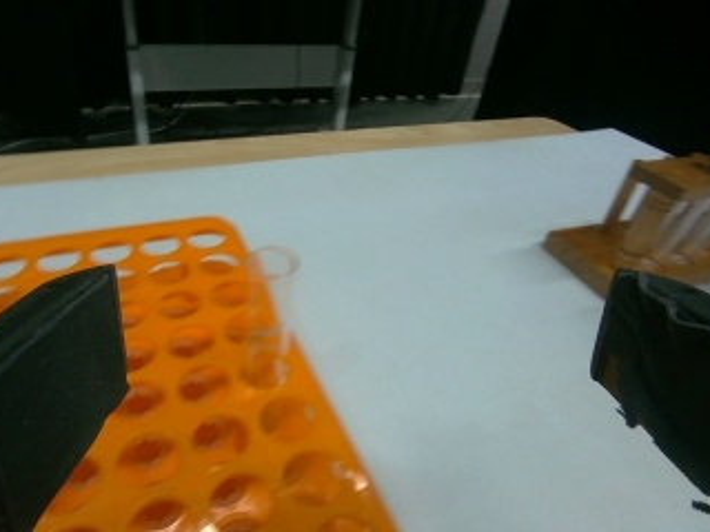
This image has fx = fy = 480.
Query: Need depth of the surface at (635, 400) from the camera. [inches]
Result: Roughly 3.2 inches.
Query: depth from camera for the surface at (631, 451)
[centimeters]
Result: Roughly 23.6 centimeters.
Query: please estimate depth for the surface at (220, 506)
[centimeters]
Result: I'd estimate 13.6 centimeters.
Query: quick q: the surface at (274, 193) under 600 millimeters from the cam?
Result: yes
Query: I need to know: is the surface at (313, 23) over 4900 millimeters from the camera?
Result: no
